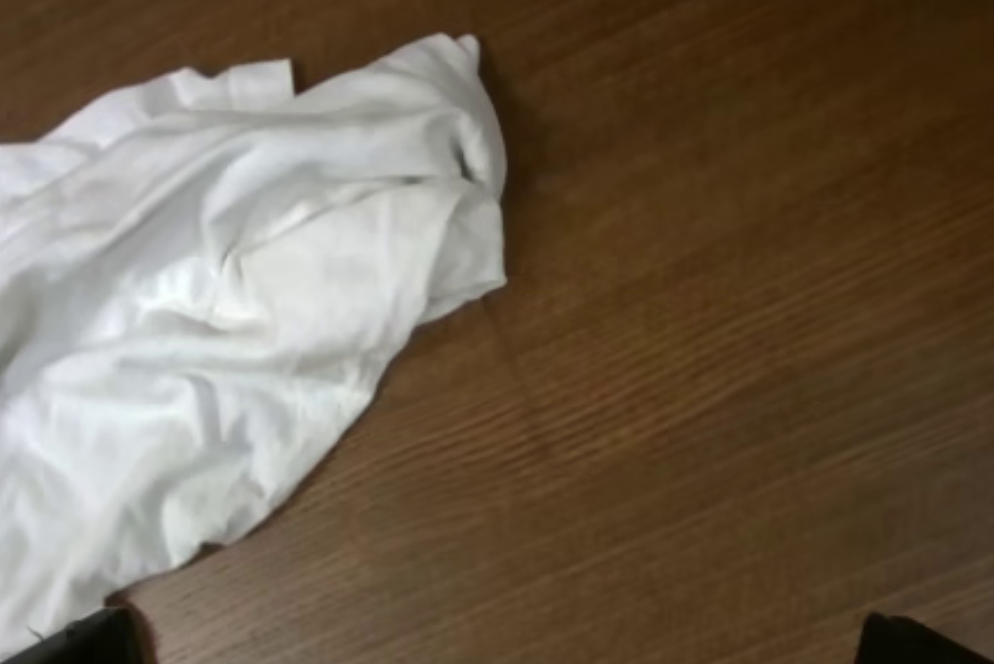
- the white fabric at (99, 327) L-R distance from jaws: Left 17 cm.
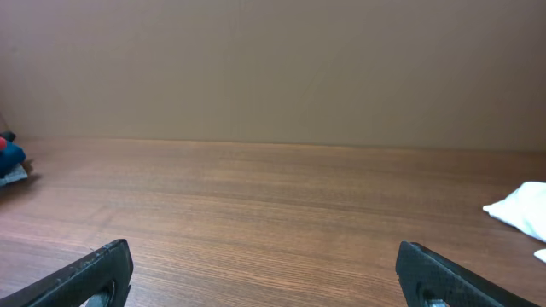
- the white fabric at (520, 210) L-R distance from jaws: Right 32 cm.
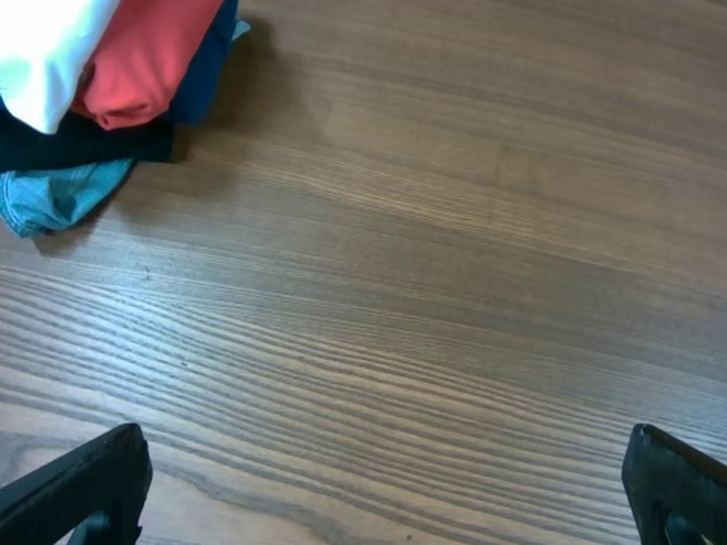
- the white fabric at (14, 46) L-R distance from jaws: Left 21 cm.
